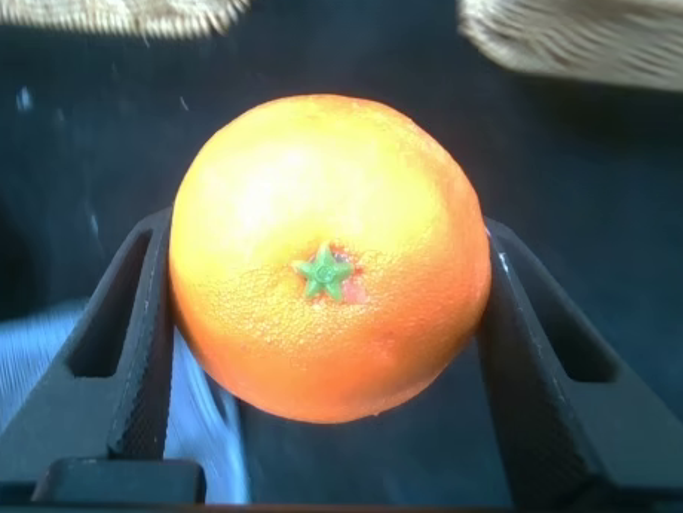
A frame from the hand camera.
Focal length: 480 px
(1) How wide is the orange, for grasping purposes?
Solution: Roughly 6.9 cm.
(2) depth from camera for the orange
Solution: Somewhere near 9.2 cm.
